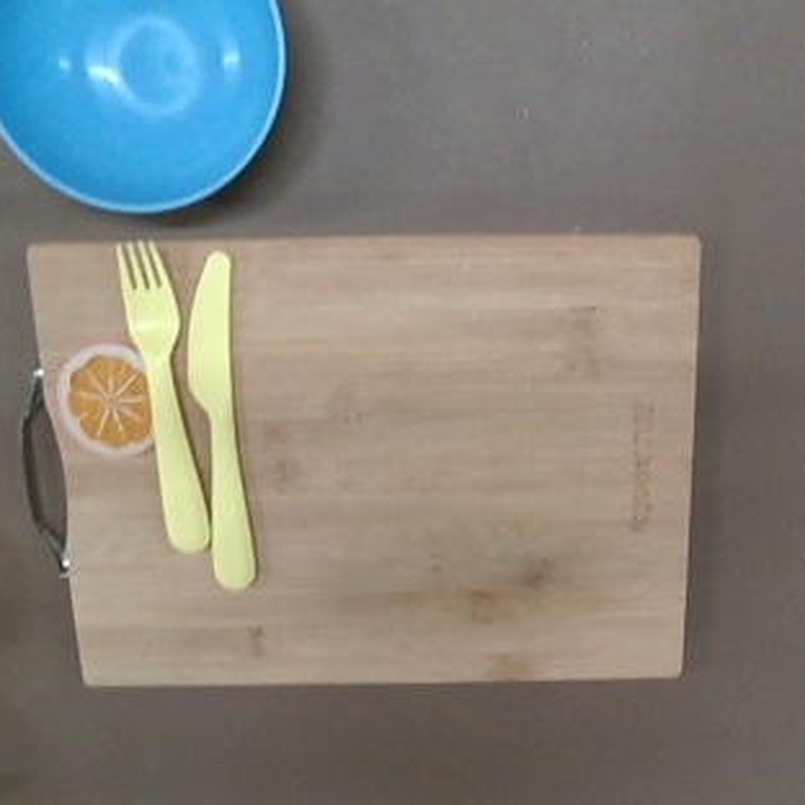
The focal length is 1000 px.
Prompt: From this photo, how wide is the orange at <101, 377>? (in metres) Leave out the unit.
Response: 0.046

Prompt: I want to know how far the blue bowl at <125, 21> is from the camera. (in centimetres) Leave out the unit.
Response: 45.9

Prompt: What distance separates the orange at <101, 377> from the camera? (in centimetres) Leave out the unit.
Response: 50.0

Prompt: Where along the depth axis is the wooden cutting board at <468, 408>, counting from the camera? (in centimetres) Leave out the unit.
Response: 51.0

